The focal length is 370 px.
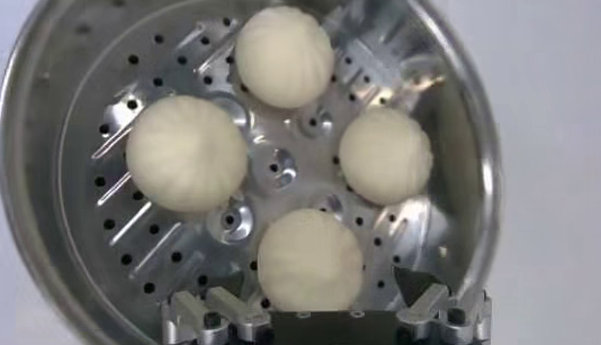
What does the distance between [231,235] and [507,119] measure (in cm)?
39.0

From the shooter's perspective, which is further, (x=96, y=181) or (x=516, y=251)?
(x=516, y=251)

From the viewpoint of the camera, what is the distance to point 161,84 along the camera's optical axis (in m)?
0.267

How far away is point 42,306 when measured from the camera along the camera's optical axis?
1.095 ft

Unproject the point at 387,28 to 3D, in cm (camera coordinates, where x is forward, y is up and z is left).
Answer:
(30.0, 11.4, -7.0)

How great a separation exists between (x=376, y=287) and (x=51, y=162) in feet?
0.766

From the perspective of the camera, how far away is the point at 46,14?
0.606ft

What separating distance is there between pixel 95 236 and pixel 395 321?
18.5 centimetres

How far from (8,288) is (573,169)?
60.7 cm

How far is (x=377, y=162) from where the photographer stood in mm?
262

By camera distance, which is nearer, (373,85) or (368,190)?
(368,190)

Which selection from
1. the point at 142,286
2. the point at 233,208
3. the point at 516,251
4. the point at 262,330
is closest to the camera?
the point at 262,330

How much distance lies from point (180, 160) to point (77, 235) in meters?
0.083

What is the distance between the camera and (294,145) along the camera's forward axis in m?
0.287

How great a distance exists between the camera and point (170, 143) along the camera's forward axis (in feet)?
0.695

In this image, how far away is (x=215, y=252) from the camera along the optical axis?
0.822 feet

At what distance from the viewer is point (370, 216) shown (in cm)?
28.9

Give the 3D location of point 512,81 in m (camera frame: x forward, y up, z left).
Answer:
(0.466, 0.114, -0.267)

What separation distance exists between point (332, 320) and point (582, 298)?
1.287ft

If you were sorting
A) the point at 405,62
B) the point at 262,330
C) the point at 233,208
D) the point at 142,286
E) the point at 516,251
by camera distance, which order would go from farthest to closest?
the point at 516,251 > the point at 405,62 > the point at 233,208 > the point at 142,286 > the point at 262,330

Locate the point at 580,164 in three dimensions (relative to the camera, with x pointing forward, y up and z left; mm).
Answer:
(436, 9, -335)

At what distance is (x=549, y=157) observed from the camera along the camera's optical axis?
0.435 meters

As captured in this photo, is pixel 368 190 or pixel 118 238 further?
pixel 368 190
